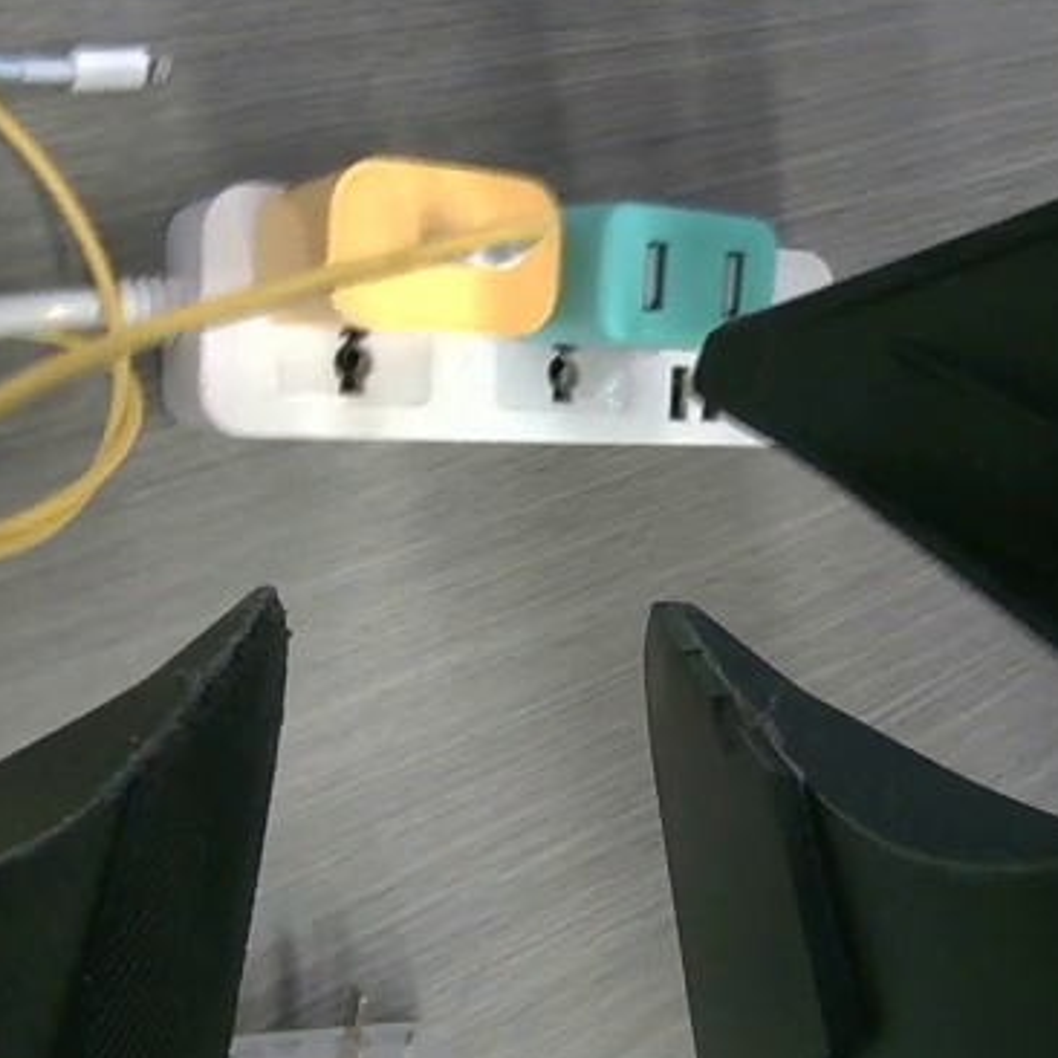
In this image, would the yellow plug at (371, 209) be right or left of the teal plug at (654, 276)?
Answer: left
Would the teal plug at (654, 276) be too wide to fit between fingers spread 11 millimetres apart? Return a boolean.
Answer: true
